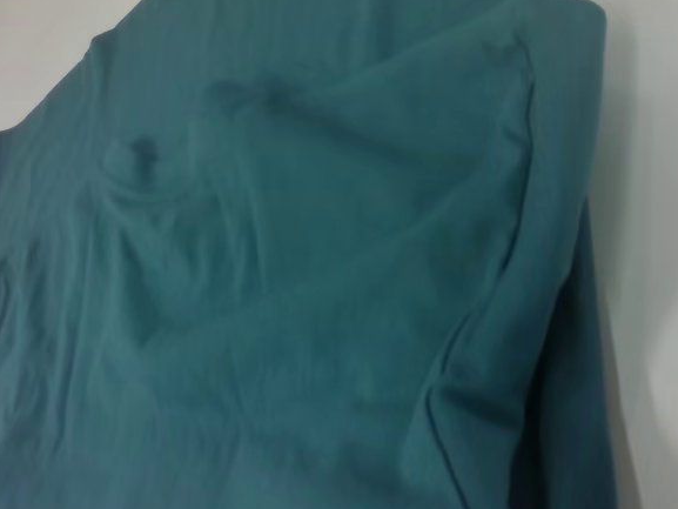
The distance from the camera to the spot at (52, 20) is 68 cm.
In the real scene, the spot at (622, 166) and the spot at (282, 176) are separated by 17 cm, point to point.
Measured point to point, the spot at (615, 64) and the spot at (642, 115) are 3 cm apart.
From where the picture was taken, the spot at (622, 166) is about 29 cm away.
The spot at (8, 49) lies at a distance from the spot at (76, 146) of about 28 cm.
